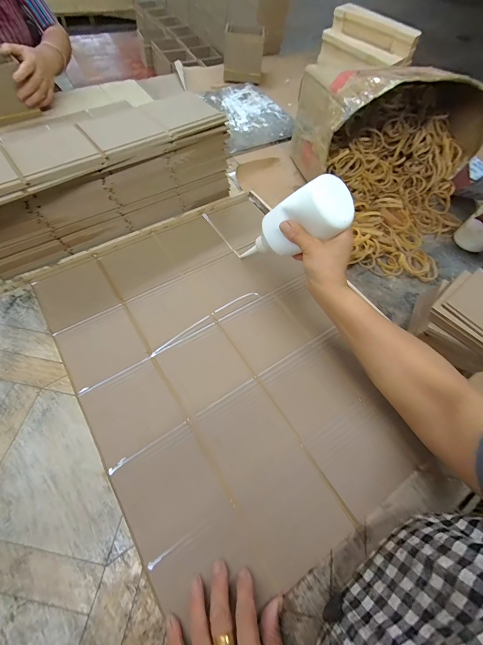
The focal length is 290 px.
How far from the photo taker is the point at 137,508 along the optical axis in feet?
1.102

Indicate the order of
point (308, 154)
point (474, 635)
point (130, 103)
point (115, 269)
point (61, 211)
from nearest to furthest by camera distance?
point (474, 635) → point (61, 211) → point (115, 269) → point (308, 154) → point (130, 103)

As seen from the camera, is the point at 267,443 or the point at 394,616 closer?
the point at 394,616

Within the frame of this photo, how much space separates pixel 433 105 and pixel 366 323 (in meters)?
0.569

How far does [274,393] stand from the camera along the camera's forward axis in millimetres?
414

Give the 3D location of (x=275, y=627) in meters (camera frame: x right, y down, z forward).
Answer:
(0.032, 0.289, 0.285)

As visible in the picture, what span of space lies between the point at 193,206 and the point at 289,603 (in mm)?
609

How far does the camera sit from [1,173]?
424 mm

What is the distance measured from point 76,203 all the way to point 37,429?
0.328m

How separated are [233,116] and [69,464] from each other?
877 millimetres

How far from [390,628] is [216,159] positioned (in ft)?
2.047

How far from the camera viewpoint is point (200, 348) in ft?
1.459

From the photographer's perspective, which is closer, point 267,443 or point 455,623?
point 455,623

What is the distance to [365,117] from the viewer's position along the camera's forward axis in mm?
589

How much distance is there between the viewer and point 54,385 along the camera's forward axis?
40.4cm

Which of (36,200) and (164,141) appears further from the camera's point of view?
(164,141)

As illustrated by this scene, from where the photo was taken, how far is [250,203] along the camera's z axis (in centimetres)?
61.0

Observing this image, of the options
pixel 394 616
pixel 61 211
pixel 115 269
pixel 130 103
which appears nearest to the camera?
pixel 394 616

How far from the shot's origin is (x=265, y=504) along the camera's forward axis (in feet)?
1.165

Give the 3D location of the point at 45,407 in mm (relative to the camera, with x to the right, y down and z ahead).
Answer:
(-261, 113, 389)

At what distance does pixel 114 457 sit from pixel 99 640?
0.160m

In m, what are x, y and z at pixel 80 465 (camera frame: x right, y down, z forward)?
(-0.197, 0.174, 0.359)

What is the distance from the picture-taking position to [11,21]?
2.330 feet
